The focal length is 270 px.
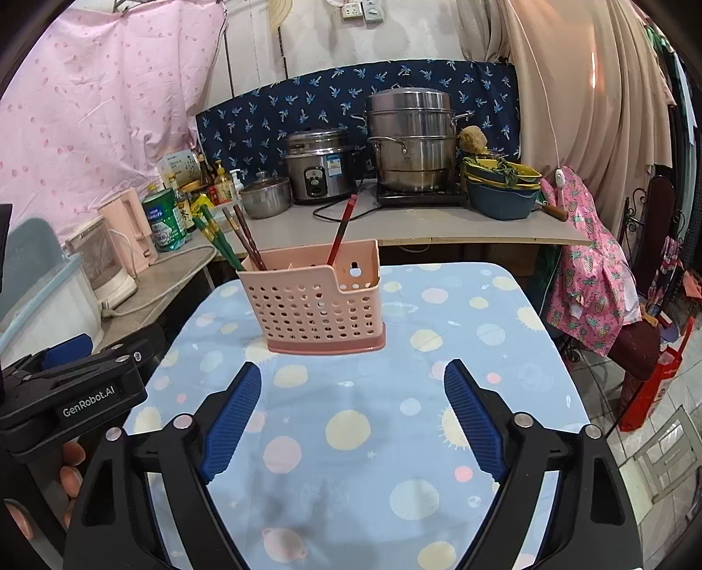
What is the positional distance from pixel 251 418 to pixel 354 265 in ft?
0.835

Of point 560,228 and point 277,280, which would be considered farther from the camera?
point 560,228

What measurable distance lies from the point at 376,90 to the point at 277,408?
1112mm

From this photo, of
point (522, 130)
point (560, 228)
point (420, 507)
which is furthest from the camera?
point (522, 130)

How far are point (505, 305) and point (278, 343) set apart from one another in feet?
1.262

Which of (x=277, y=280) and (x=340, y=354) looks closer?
(x=277, y=280)

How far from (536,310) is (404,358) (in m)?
0.736

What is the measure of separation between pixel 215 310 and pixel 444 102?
2.637ft

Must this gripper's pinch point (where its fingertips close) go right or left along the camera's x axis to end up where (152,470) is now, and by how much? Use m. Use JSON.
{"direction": "left", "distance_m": 0.065}

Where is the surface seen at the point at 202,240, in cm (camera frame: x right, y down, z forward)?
(-51.2, -18.6, 81.2)

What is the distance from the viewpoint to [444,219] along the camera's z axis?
697mm

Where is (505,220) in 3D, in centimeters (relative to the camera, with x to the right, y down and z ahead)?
(43.1, -21.0, 66.4)

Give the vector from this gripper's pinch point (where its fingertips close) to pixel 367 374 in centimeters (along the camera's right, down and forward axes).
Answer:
(1.9, 7.0, 22.4)

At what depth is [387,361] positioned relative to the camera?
0.366 metres

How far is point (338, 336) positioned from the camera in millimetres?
378

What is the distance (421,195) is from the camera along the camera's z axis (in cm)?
74.8

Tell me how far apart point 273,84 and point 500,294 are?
3.754ft

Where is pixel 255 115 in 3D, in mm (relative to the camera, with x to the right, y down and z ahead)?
(-427, -788, 947)

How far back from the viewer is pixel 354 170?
90.8 centimetres

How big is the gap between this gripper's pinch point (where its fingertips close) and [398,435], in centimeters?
19.5

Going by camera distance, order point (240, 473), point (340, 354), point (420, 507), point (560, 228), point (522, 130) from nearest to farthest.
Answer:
point (420, 507)
point (240, 473)
point (340, 354)
point (560, 228)
point (522, 130)

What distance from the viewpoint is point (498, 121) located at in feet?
2.577

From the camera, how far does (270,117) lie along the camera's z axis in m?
0.954

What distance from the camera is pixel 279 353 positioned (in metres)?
0.410

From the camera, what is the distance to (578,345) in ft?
3.184

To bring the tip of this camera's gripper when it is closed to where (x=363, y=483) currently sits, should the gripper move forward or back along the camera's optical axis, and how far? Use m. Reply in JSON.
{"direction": "forward", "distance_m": 0.103}

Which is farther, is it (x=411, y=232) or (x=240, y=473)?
(x=411, y=232)
